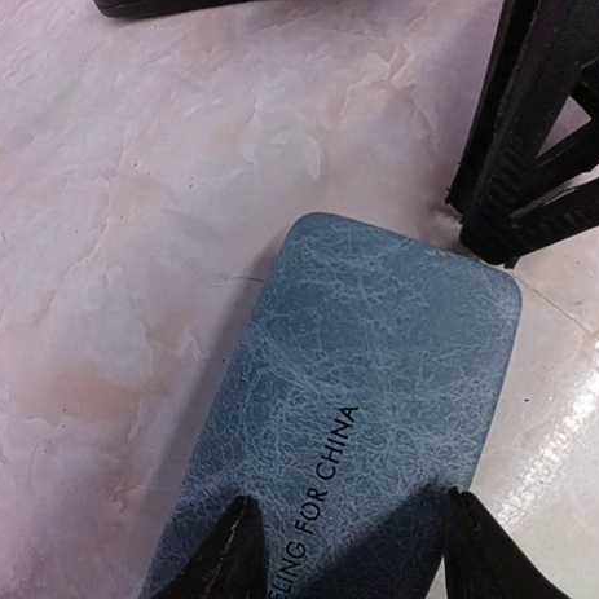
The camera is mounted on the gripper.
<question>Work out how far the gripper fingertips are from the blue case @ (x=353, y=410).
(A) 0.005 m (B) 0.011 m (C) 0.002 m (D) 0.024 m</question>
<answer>D</answer>
